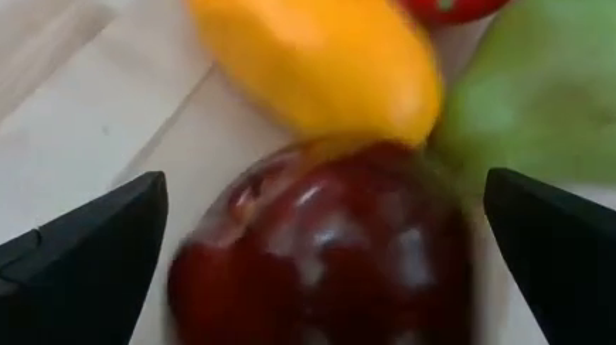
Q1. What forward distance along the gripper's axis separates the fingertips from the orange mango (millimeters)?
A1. 41

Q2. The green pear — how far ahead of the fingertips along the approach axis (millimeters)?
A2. 29

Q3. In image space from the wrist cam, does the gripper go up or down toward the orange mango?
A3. up

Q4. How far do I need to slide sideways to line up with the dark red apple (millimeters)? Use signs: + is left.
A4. 3

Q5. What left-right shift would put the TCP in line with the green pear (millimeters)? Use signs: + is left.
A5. -76

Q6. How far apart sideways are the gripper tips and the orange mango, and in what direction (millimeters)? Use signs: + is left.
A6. 5

